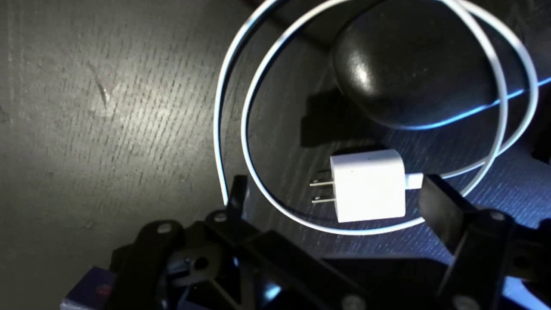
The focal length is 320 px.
For this image, determine the depth of the surface at 45,85. I need it in inches.
Answer:
8.3 in.
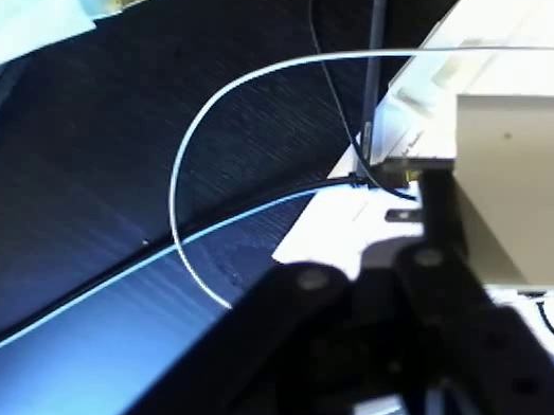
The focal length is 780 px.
For this image, determine the depth of the surface at 6,326. I need it in inches.
Answer:
26.9 in.
